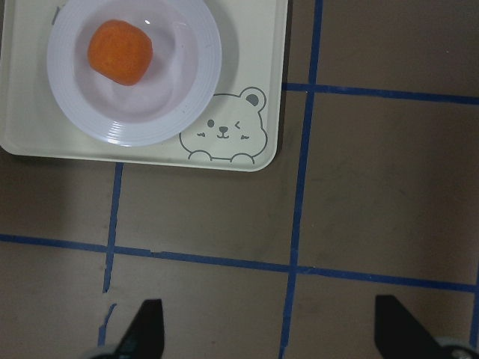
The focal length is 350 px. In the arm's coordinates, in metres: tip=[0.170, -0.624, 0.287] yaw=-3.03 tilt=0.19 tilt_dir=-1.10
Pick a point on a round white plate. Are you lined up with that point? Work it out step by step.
Round white plate: pixel (144, 114)
Where the gripper would land: (267, 239)
Error right in the image ≈ -0.159 m
Error up in the image ≈ 0.169 m
Image right, in the arm's axes = (cos(yaw), sin(yaw)) = (cos(-3.03), sin(-3.03)) = (-0.994, -0.111)
Image up, in the arm's axes = (-sin(yaw), cos(yaw)) = (0.111, -0.994)
Move = error right · image right + error up · image up = -0.159 · (-0.994, -0.111) + 0.169 · (0.111, -0.994) = (0.177, -0.150) m
New position = tip + move = (0.170, -0.624) + (0.177, -0.150) = (0.347, -0.774) m
Length of the move = √(0.177² + (-0.150)²) = 0.232 m
Lined up (within 0.02 m)? 0.232 ≥ 0.02, so no
